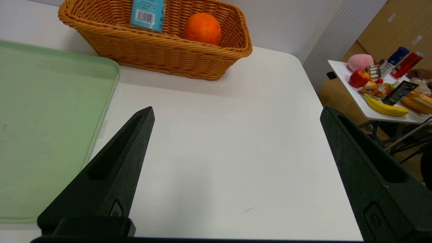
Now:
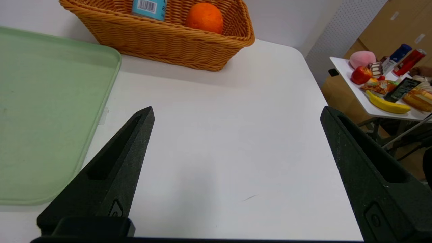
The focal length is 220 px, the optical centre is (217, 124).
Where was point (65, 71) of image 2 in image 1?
[64, 84]
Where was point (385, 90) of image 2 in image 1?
[383, 93]
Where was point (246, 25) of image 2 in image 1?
[244, 35]
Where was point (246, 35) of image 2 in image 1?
[244, 45]
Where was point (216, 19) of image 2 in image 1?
[214, 29]
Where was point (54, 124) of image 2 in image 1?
[54, 138]
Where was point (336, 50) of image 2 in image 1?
[335, 53]
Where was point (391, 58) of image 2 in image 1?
[389, 61]
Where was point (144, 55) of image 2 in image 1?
[143, 65]
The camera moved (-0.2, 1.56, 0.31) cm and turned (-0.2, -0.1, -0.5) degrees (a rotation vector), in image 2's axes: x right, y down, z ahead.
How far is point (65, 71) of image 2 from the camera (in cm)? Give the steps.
Match in image 1: (64, 84)
Lens distortion: small
Corrected for the turn = (64, 84) rotated by (0.2, 0.1, 0.5) degrees = (65, 82)
Disparity in y = 82 − 71 = 11 px
Pixels from centre = 82 − 124 = -42 px
Depth = (focal length × move down − pixels from centre × move ahead) / disparity = (220 × 1.56 − (-42) × 0.31) / 11 = (343.2 − (-13.02)) / 11 = 356.22 / 11 = 32.4 cm
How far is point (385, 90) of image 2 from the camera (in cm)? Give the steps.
Match in image 1: (383, 93)
Lens distortion: small
Corrected for the turn = (383, 93) rotated by (0.2, 0.1, 0.5) degrees = (384, 94)
Disparity in y = 94 − 90 = 4 px, too small to triangulate
Estimated depth ≈ 97.8 cm
